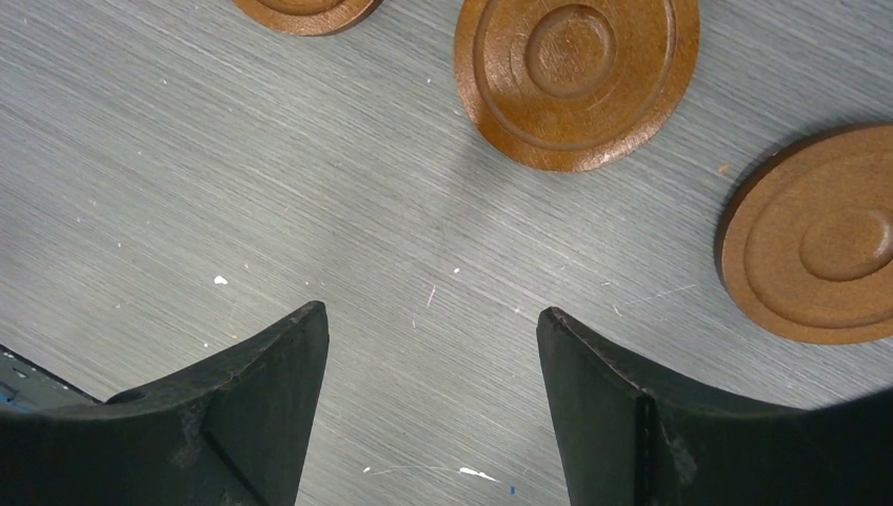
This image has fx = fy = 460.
Q1. How far does the arm still need to advance before the fingertips are even with the coaster at (805, 237)? Report lengths in metres.
A1. about 0.065 m

Q2. Do we move right or left to line up with the coaster at (805, 237)?
A2. right

